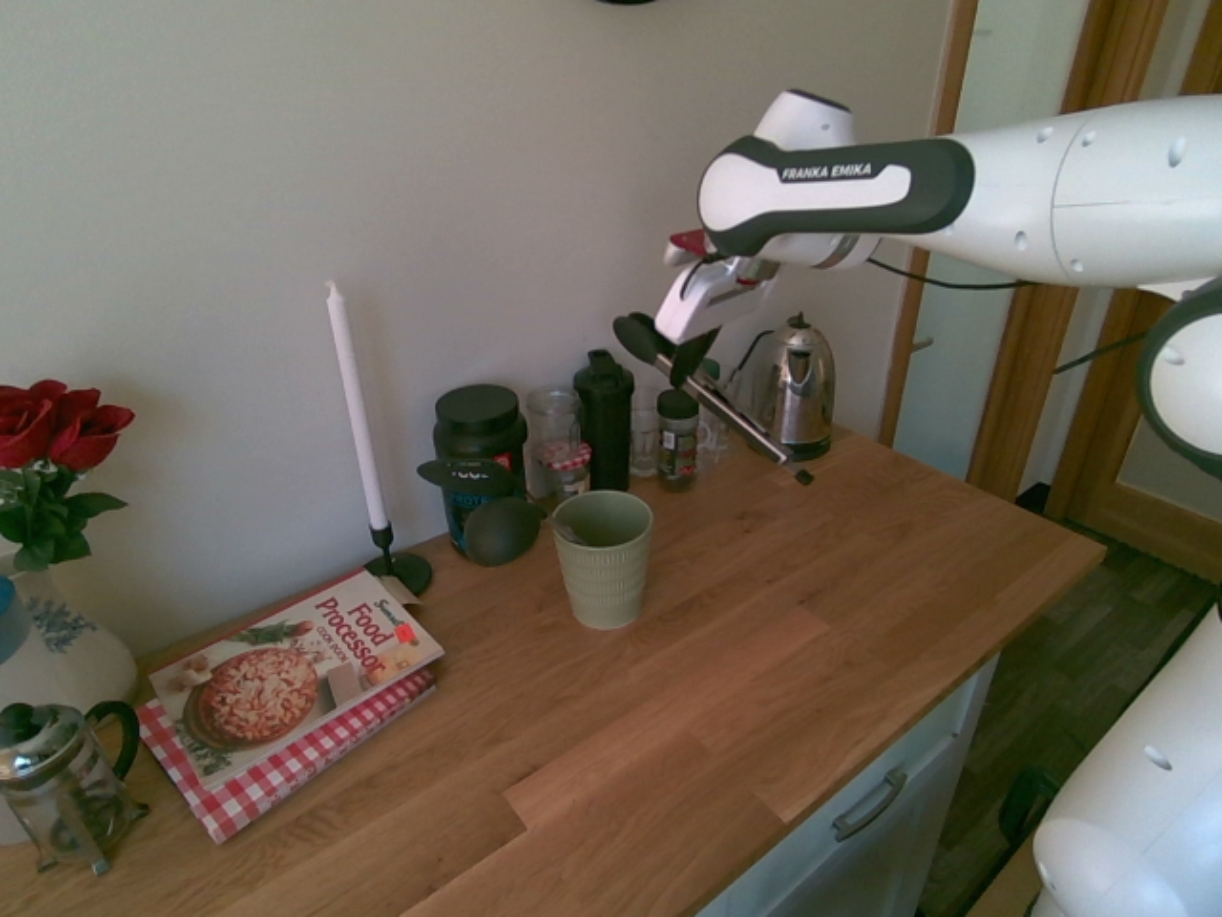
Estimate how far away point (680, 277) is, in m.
0.763
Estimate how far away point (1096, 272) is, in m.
0.462
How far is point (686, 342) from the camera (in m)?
0.874
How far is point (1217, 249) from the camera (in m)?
0.402
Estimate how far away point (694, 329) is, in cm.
80.1
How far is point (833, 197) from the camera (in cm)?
55.9
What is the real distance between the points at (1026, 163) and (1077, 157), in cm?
3.6
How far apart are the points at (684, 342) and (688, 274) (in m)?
0.140
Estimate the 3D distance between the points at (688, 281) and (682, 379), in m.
0.175
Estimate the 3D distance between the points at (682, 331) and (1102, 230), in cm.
40.2
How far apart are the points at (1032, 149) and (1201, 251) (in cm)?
12.0
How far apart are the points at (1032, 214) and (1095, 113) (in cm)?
6.8
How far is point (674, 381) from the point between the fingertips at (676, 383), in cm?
1.0
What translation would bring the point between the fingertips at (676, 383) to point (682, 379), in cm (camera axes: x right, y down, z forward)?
0.5, -0.3, -2.0
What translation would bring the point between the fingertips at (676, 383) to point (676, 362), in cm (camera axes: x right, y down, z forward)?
-0.2, -2.2, -2.7
